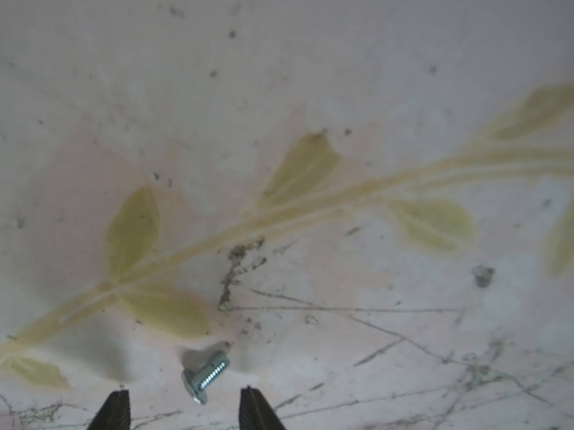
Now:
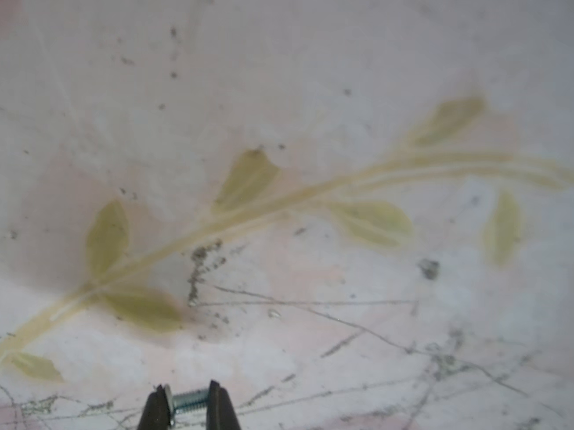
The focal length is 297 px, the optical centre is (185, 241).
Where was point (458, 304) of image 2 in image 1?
[504, 314]
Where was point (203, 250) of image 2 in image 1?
[243, 248]
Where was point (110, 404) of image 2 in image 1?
hidden
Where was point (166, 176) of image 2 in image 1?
[209, 160]
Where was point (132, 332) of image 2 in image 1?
[153, 337]
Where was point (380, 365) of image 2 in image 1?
[413, 374]
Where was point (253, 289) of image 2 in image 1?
[292, 293]
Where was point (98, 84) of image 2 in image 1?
[137, 40]
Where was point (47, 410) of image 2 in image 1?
[49, 418]
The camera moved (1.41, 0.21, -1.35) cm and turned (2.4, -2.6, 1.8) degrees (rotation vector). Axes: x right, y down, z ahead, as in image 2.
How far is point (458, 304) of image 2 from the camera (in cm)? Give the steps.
Match in image 1: (504, 314)
Lens distortion: small
Corrected for the turn = (504, 314) rotated by (-2.4, 2.6, -1.8) degrees = (541, 321)
Disparity in x = 541 - 458 = 83 px
Pixels from centre = 541 - 185 = 356 px
Depth = (focal length * move right - pixels from centre * move ahead) / disparity = (297 * 1.41 - 356 * (-1.35)) / 83 = (418.77 - (-480.6)) / 83 = 899.37 / 83 = 10.8 cm
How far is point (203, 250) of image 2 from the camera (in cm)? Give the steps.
Match in image 1: (243, 248)
Lens distortion: small
Corrected for the turn = (243, 248) rotated by (-2.4, 2.6, -1.8) degrees = (258, 259)
Disparity in x = 258 - 203 = 55 px
Pixels from centre = 258 - 185 = 73 px
Depth = (focal length * move right - pixels from centre * move ahead) / disparity = (297 * 1.41 - 73 * (-1.35)) / 55 = (418.77 - (-98.55)) / 55 = 517.32 / 55 = 9.4 cm
